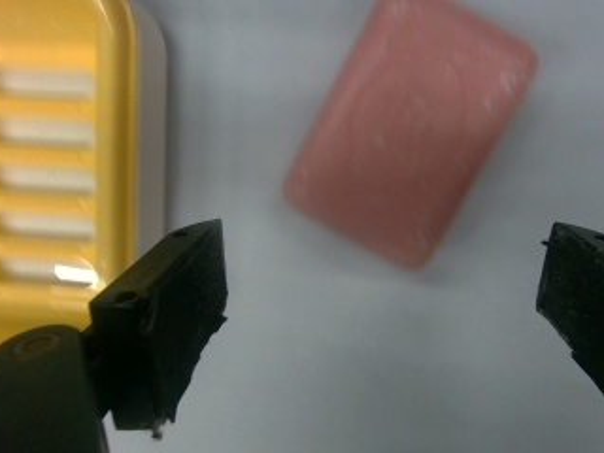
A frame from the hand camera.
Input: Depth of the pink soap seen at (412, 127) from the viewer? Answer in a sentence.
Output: From the viewpoint of this photo, the pink soap seen at (412, 127) is 0.118 m away.
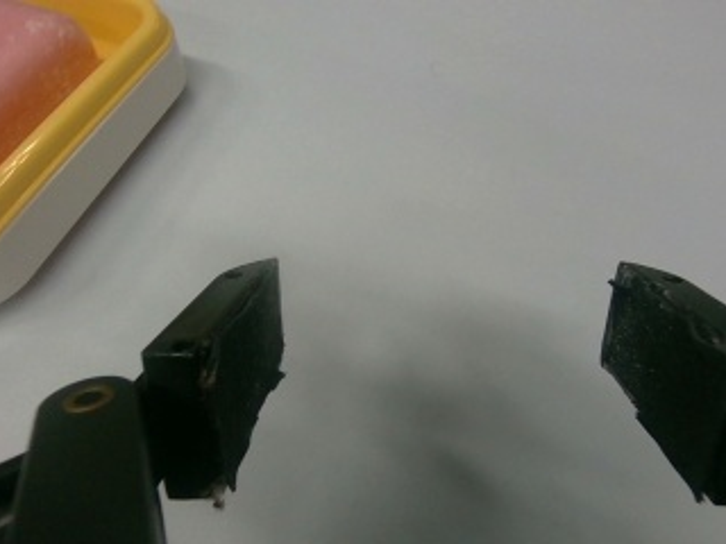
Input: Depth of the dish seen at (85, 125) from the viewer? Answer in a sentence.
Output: From the viewpoint of this photo, the dish seen at (85, 125) is 0.158 m away.
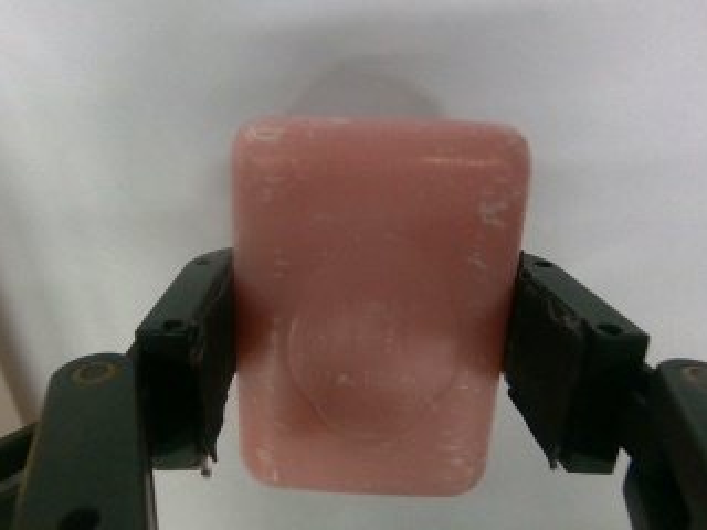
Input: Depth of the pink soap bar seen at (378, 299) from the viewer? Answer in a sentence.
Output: From the viewpoint of this photo, the pink soap bar seen at (378, 299) is 0.078 m away.
